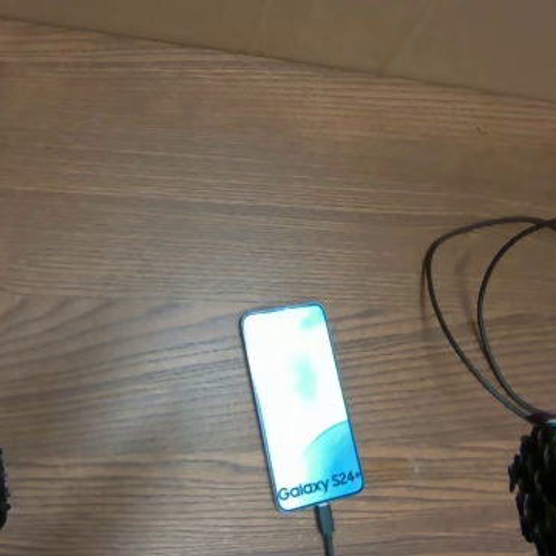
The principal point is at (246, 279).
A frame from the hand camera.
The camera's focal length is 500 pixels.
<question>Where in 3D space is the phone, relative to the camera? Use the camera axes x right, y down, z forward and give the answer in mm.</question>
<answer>(50, 121, 402)</answer>
